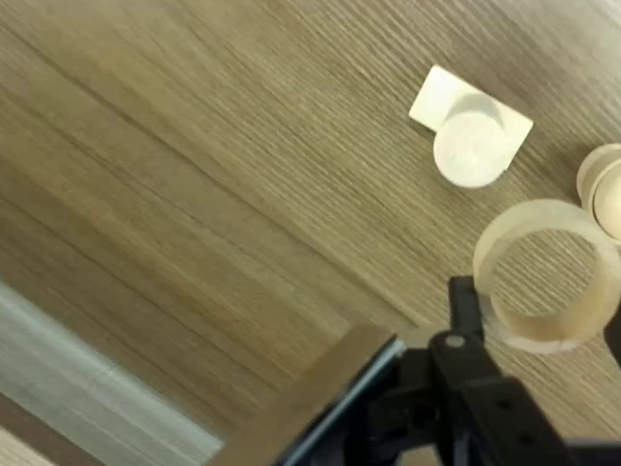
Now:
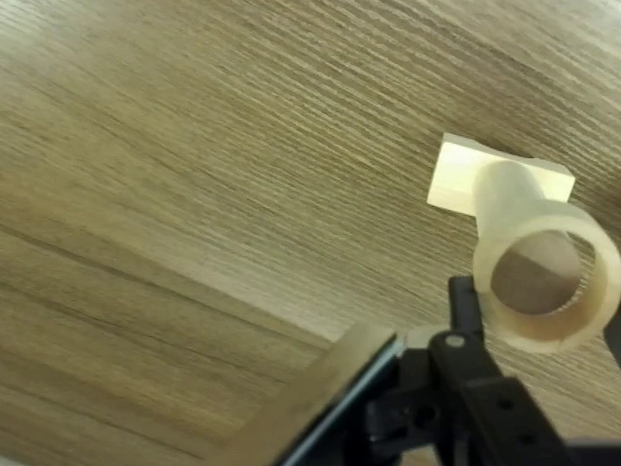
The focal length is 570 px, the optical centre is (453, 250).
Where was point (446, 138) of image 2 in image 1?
[435, 68]
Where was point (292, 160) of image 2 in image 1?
[304, 58]
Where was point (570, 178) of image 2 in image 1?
[529, 123]
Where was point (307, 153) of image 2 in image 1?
[318, 55]
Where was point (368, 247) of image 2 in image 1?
[350, 149]
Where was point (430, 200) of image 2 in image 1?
[411, 114]
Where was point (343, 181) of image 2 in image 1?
[343, 87]
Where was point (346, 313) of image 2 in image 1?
[317, 204]
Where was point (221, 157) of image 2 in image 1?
[245, 40]
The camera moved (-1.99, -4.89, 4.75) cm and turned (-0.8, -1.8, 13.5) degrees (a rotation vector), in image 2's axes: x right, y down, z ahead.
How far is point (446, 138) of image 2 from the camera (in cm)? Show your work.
Same point in image 1: (435, 68)
Lens distortion: small
Without the rotation = (435, 68) rotated by (0.8, 1.8, -13.5) degrees = (410, 67)
Parallax in y = 67 - 138 = -71 px
Pixels from centre = 67 - 250 = -183 px
Depth = (focal length * move down - pixels from centre * move ahead) / parallax = (570 * (-4.89) - (-183) * 4.75) / (-71) = (-2787.3 - (-869.25)) / (-71) = -1918.05 / (-71) = 27.0 cm
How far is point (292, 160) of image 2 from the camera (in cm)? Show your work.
Same point in image 1: (304, 58)
Lens distortion: small
Without the rotation = (304, 58) rotated by (0.8, 1.8, -13.5) degrees = (281, 89)
Parallax in y = 89 - 160 = -71 px
Pixels from centre = 89 - 250 = -161 px
Depth = (focal length * move down - pixels from centre * move ahead) / parallax = (570 * (-4.89) - (-161) * 4.75) / (-71) = (-2787.3 - (-764.75)) / (-71) = -2022.55 / (-71) = 28.5 cm
